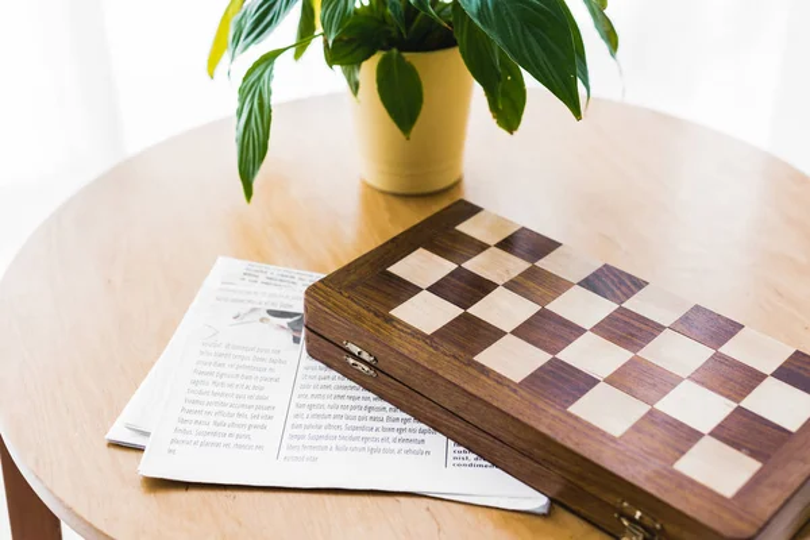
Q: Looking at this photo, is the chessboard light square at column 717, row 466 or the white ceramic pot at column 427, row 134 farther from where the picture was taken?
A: The white ceramic pot
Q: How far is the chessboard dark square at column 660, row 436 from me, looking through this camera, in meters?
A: Around 0.916 meters
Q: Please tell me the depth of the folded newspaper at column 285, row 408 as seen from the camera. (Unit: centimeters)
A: Around 102.0 centimeters
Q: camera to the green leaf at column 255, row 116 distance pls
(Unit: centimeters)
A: Around 111.1 centimeters
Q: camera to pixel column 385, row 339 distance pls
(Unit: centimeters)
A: Around 99.5 centimeters
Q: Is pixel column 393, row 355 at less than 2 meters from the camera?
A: Yes
